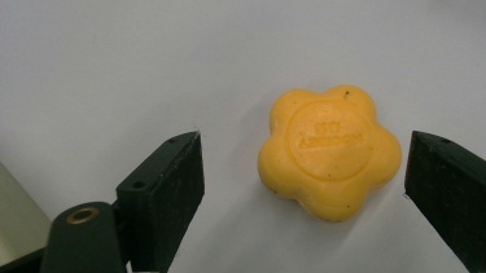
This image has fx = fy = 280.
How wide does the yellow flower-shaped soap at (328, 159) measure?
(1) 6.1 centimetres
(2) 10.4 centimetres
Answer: 1
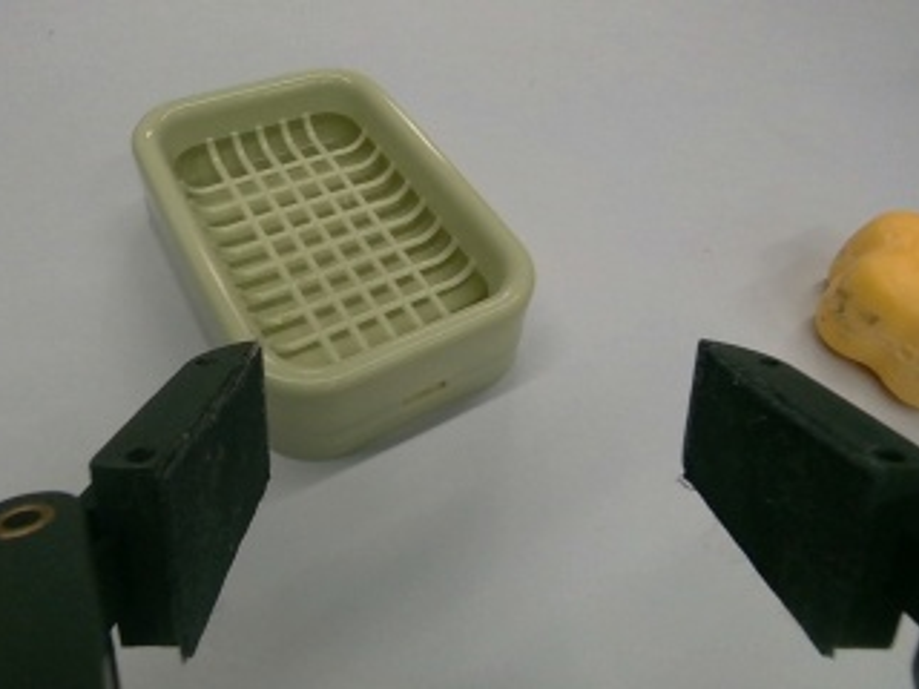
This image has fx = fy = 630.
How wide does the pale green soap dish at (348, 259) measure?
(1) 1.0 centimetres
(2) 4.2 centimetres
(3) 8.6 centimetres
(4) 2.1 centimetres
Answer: 3
